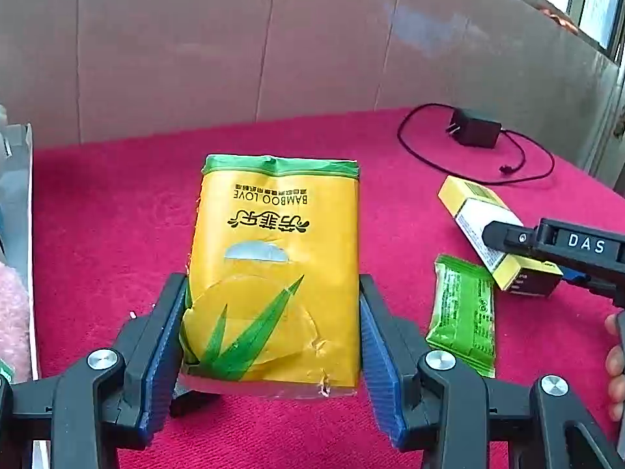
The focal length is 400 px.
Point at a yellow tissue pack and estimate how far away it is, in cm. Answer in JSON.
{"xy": [271, 320], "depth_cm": 10.0}
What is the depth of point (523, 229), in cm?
21.2
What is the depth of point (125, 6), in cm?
31.6
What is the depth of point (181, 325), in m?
0.10
